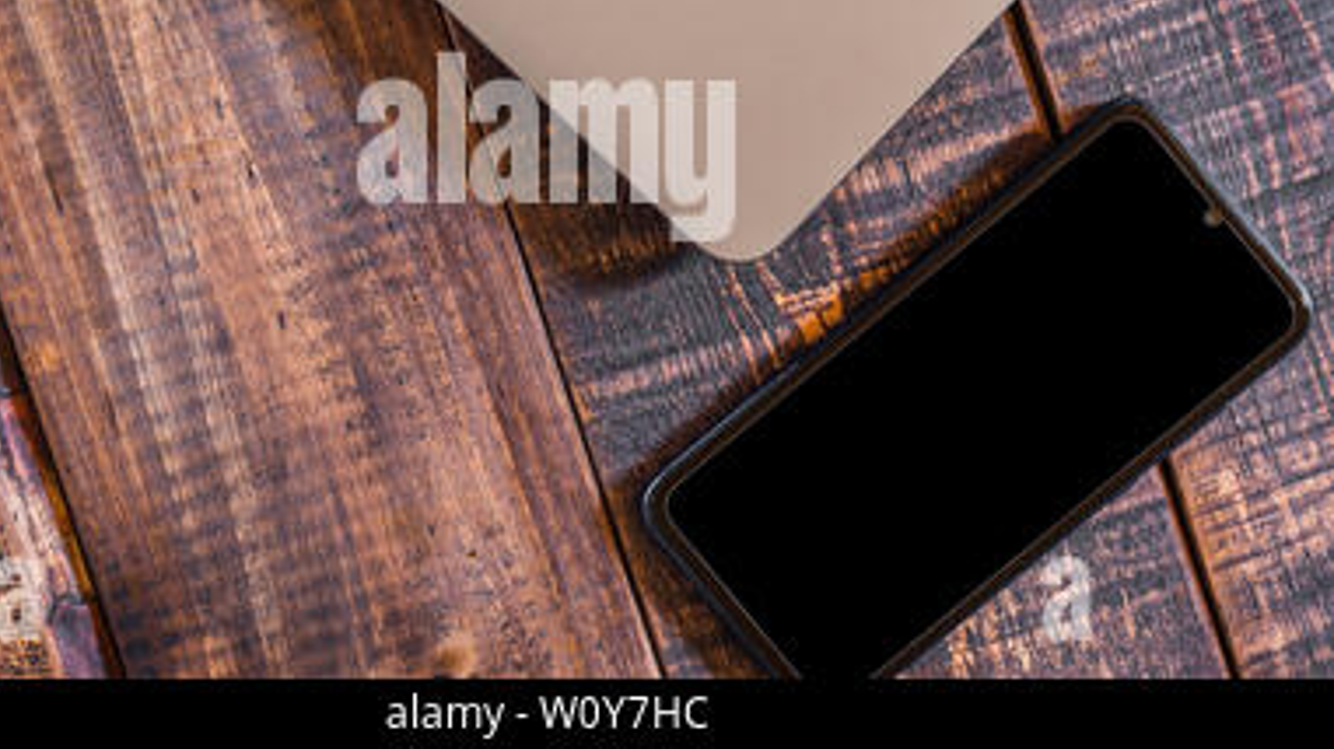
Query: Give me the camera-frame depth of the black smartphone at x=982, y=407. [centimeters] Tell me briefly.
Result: 53.7 centimetres from the camera.
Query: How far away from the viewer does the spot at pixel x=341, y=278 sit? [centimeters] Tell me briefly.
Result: Somewhere near 54.1 centimetres.
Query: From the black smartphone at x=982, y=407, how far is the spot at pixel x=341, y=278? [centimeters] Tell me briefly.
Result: About 16.7 centimetres.
